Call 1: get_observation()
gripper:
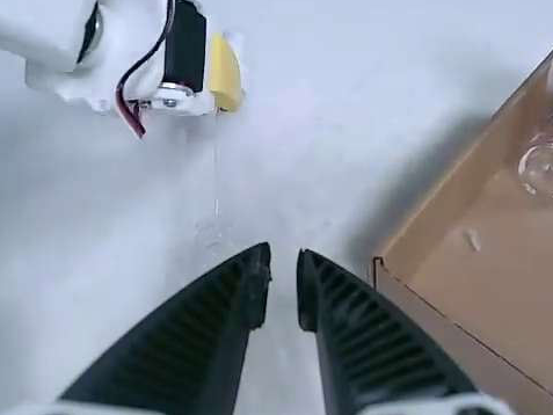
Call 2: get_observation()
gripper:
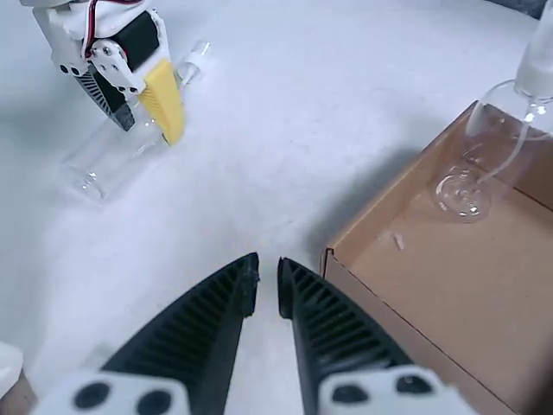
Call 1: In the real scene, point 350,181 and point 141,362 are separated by 213mm, point to point.
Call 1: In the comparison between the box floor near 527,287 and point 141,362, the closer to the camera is point 141,362.
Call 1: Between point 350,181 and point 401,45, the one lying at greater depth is point 401,45.
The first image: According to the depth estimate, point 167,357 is 96mm from the camera.
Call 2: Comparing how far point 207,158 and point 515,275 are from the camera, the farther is point 207,158.
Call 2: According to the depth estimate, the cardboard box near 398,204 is 263mm from the camera.
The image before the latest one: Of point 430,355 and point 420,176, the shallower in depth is point 430,355.
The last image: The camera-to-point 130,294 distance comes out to 252mm.
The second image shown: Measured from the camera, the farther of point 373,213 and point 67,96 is point 67,96.
